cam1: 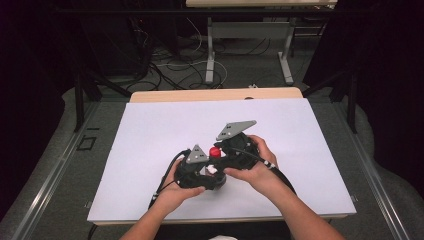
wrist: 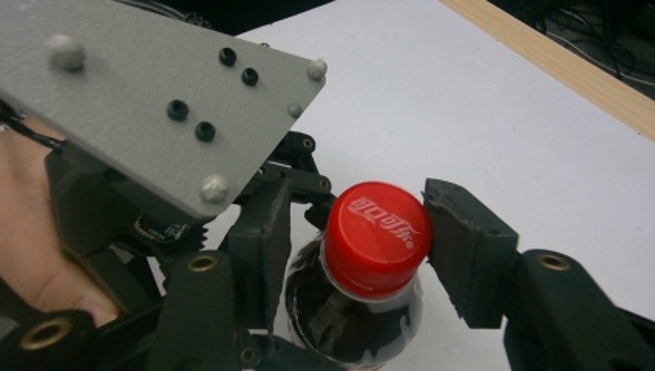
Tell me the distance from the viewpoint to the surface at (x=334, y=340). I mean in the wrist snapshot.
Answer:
5.0 inches.
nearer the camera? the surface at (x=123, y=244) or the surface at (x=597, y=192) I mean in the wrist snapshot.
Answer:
The surface at (x=123, y=244).
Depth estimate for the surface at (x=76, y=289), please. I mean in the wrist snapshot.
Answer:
3.5 inches.
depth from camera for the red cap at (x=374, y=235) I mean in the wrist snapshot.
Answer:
4.0 inches.
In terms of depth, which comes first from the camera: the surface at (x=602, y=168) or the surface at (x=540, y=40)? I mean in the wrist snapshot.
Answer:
The surface at (x=602, y=168).
